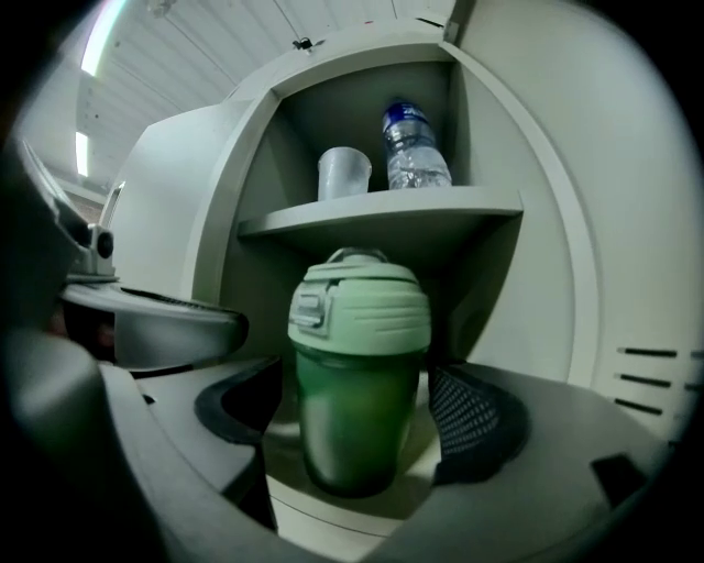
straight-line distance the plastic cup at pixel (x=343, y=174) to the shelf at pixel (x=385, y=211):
76 mm
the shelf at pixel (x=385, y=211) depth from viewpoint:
125 mm
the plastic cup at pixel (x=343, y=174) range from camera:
159 mm
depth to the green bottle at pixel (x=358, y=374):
59 mm
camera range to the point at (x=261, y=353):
205 mm
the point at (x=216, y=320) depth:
76 mm
